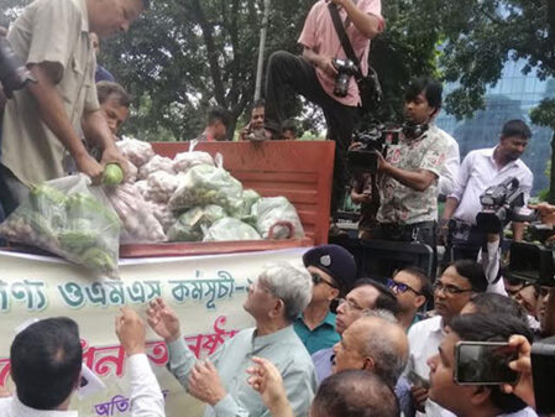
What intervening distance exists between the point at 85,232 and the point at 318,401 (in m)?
1.01

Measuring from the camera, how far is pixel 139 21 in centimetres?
1085

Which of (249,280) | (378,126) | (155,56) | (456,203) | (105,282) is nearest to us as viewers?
(105,282)

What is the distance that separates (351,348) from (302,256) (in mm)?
1045

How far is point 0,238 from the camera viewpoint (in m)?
2.22

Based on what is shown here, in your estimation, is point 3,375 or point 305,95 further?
point 305,95

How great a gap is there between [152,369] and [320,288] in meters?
0.94

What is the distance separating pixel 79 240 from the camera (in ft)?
6.93

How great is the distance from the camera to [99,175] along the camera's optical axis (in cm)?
242

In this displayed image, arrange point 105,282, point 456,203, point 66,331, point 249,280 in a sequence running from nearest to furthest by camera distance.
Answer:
point 66,331 < point 105,282 < point 249,280 < point 456,203

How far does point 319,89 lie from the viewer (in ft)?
12.5

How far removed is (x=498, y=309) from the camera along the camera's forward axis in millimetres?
2307

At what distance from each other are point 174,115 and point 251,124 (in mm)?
10274

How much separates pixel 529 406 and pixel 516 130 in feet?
8.93

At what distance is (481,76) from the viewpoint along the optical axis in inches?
438

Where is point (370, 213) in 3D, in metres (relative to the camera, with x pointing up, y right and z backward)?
(-0.03, 0.61, -4.01)

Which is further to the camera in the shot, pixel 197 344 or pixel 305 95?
pixel 305 95

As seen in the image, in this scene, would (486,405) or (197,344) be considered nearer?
(486,405)

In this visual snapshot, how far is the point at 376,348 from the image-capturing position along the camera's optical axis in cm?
206

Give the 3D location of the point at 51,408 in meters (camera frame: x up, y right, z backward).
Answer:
(-0.58, -0.65, -1.74)

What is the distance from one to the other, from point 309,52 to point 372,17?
1.51 feet

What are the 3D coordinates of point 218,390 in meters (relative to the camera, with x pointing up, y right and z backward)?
(-0.60, -0.20, -2.02)

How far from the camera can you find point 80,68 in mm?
2576
